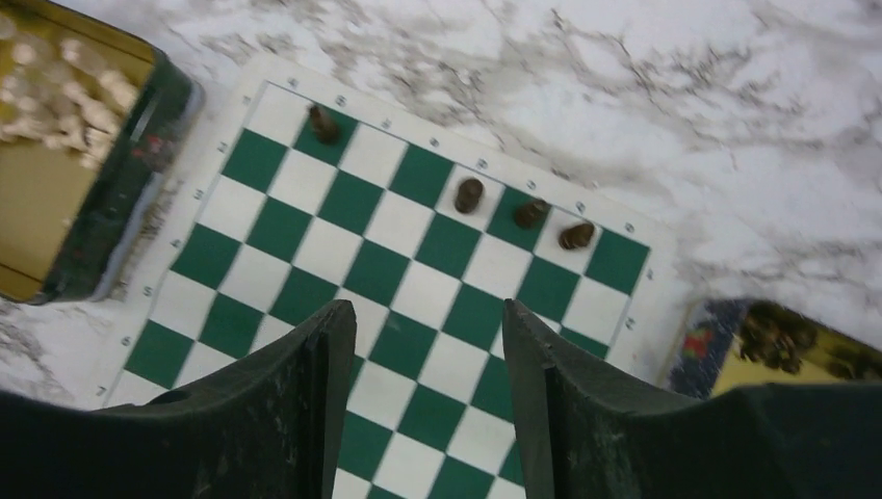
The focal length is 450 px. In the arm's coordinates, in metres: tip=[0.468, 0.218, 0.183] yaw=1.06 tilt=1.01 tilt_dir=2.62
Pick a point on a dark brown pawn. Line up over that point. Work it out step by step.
Dark brown pawn: pixel (469, 191)
Spot straight below the gripper: (434, 311)
Error right in the image ≈ 0.023 m
Error up in the image ≈ 0.072 m
Image right, in the arm's axes = (cos(yaw), sin(yaw)) = (cos(1.06), sin(1.06)) = (0.489, 0.872)
Image up, in the arm's axes = (-sin(yaw), cos(yaw)) = (-0.872, 0.489)
Move = error right × image right + error up × image up = 0.023 × (0.489, 0.872) + 0.072 × (-0.872, 0.489) = (-0.052, 0.055) m
Goal = tip + move = (0.468, 0.218) + (-0.052, 0.055) = (0.416, 0.273) m
Distance to move = √((-0.052)² + 0.055²) = 0.076 m
Already lined up (within 0.02 m)? 0.076 ≥ 0.02, so no
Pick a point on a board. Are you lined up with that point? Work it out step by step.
Board: pixel (310, 222)
Spot straight below the gripper: (434, 311)
Error right in the image ≈ -0.086 m
Error up in the image ≈ 0.061 m
Image right, in the arm's axes = (cos(yaw), sin(yaw)) = (cos(1.06), sin(1.06)) = (0.489, 0.872)
Image up, in the arm's axes = (-sin(yaw), cos(yaw)) = (-0.872, 0.489)
Move = error right × image right + error up × image up = -0.086 × (0.489, 0.872) + 0.061 × (-0.872, 0.489) = (-0.095, -0.045) m
Goal = tip + move = (0.468, 0.218) + (-0.095, -0.045) = (0.373, 0.173) m
Distance to move = √((-0.095)² + (-0.045)²) = 0.105 m
Lined up (within 0.02 m)? 0.105 ≥ 0.02, so no
